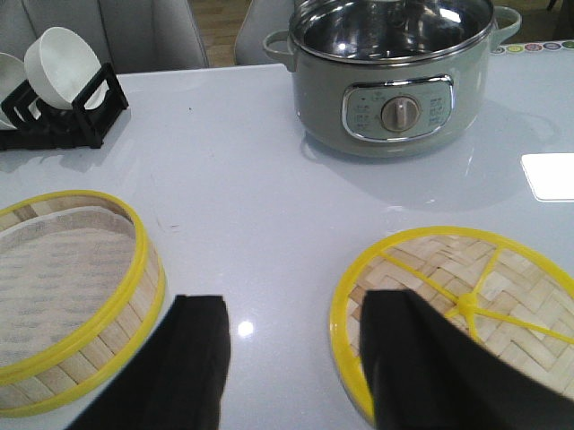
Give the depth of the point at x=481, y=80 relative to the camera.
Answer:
0.514 metres
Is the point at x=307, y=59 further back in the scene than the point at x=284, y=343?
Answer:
yes
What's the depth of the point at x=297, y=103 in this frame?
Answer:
0.584 metres
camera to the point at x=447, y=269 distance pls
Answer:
0.396 metres
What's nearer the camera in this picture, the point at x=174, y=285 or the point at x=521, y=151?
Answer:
the point at x=174, y=285
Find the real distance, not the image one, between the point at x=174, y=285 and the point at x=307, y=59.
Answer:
0.291 metres
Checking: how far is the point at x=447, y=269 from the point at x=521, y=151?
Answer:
0.243 metres
